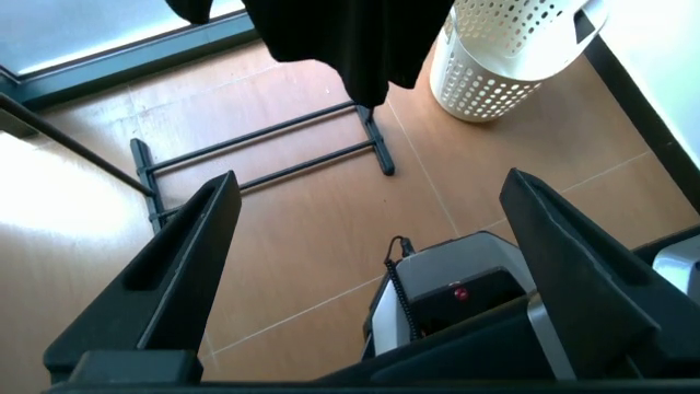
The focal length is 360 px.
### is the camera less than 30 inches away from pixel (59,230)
No.

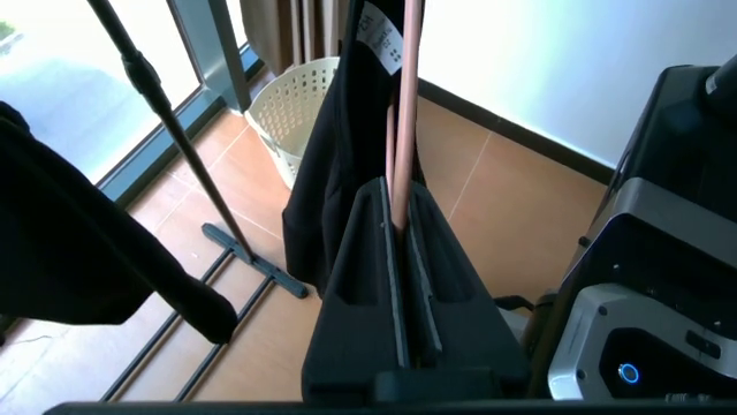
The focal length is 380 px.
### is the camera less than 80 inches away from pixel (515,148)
Yes.

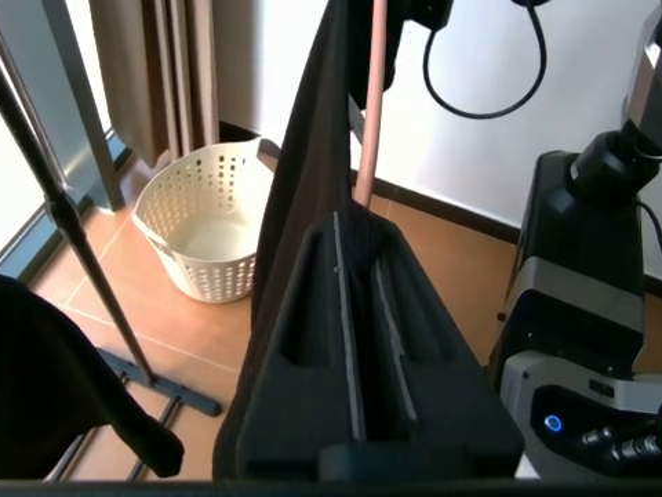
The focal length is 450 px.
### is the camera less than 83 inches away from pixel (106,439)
Yes.

